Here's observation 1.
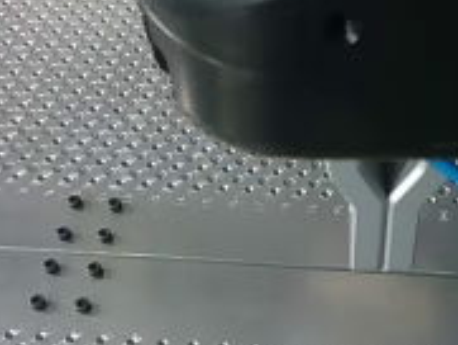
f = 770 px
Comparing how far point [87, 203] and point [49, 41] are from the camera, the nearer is point [87, 203].
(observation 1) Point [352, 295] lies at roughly 51.8 cm from the camera.
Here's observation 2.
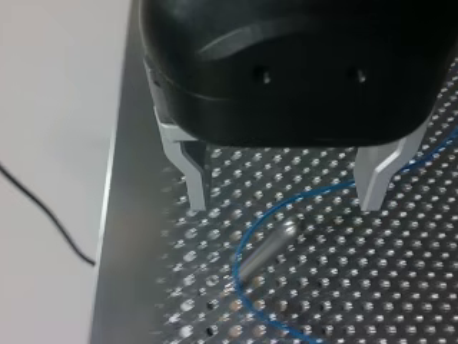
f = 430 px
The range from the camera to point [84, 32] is 44.9 cm.
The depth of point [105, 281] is 34.8 cm.
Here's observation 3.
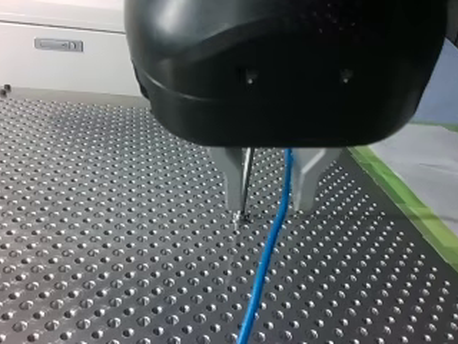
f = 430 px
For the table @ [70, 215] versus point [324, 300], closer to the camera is point [324, 300].
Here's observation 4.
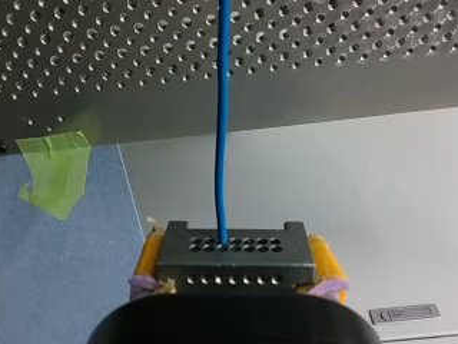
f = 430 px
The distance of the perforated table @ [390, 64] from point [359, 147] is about 23.7 cm.
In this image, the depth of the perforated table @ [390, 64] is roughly 39.6 cm.
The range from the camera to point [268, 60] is 38.8 cm.
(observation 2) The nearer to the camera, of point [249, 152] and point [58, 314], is point [58, 314].
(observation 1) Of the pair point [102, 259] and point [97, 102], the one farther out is point [97, 102].
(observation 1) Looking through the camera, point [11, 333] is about 52.3 cm away.
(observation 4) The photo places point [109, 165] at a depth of 54.3 cm.
